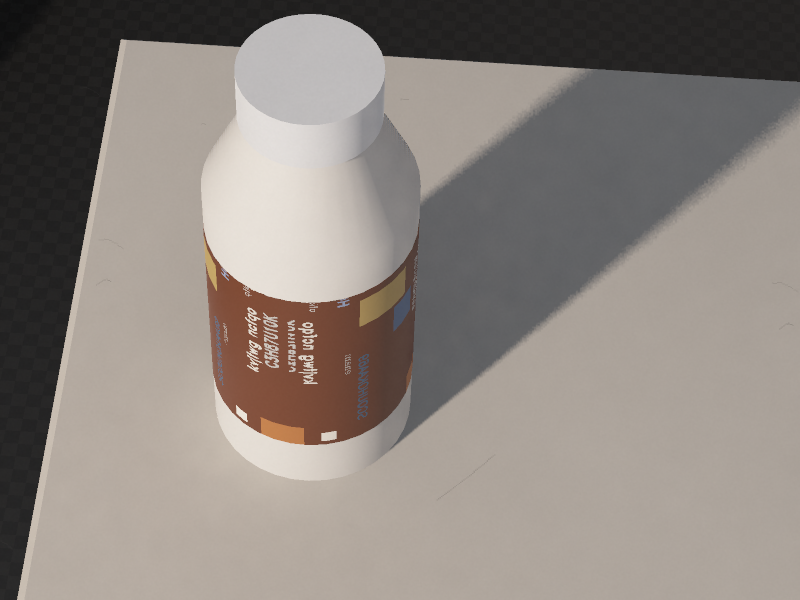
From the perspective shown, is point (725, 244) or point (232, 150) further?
point (725, 244)

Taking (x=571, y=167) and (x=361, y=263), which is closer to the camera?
(x=361, y=263)

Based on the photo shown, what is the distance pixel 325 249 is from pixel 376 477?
0.277 feet

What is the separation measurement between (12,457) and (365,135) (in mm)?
860

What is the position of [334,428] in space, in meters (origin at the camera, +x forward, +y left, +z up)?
(0.527, 0.015, -0.029)

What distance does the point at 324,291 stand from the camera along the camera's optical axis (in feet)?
1.596

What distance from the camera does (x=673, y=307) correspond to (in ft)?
1.891

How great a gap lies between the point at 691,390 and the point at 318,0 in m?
0.980

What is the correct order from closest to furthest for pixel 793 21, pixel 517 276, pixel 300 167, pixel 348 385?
pixel 300 167 → pixel 348 385 → pixel 517 276 → pixel 793 21

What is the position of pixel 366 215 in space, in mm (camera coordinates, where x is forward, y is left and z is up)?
(478, 7, 17)

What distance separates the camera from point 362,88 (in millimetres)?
463

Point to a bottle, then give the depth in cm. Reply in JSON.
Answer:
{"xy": [311, 254], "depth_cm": 47.8}

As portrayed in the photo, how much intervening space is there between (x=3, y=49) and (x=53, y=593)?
995mm

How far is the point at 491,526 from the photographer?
21.15 inches

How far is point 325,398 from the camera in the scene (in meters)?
0.517

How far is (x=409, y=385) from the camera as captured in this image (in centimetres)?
54.4

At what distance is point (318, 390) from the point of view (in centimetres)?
51.4

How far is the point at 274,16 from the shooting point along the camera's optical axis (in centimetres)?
150.1
